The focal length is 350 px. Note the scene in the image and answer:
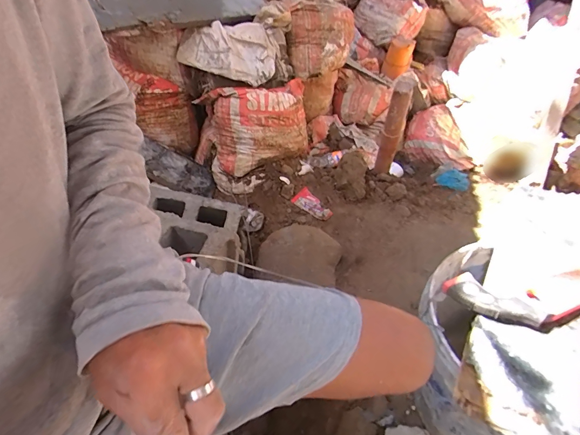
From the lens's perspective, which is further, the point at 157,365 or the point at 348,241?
the point at 348,241

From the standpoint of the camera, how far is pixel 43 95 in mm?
229

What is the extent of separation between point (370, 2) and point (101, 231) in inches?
80.09

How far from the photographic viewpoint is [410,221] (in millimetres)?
1126

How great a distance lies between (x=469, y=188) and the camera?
4.584 ft

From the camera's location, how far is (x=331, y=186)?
3.957 ft

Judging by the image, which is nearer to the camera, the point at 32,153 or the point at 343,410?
the point at 32,153

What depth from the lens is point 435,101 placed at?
1859 millimetres

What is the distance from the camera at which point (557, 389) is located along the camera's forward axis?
16.76 inches

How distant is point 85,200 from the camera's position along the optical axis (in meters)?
0.30

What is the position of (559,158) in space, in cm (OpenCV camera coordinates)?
(109.5, -24.2, 145.8)

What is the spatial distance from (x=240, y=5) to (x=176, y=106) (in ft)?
1.44

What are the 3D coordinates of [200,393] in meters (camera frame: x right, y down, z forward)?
(-0.060, 0.116, 0.229)

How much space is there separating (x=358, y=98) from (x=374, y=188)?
524 mm

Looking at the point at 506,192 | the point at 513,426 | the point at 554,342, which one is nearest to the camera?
the point at 513,426

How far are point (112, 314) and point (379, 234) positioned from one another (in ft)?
3.12

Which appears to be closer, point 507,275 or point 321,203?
point 321,203

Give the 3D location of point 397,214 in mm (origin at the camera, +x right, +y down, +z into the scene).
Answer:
(347, -9, 1148)

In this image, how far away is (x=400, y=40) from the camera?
1.79 meters

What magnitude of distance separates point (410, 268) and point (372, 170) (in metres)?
0.46

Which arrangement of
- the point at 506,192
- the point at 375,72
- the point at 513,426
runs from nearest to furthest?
the point at 513,426 → the point at 506,192 → the point at 375,72

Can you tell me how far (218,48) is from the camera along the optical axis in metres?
1.13

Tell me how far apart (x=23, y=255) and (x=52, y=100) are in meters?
0.11
